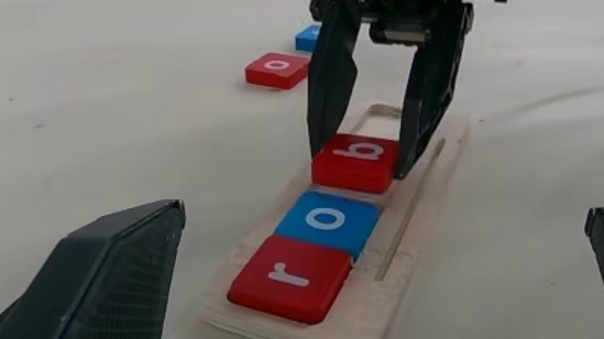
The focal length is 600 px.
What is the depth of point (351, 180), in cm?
25.6
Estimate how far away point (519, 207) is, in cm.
27.5
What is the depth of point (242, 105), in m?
0.366
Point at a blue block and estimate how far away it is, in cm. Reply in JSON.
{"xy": [339, 222], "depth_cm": 24.3}
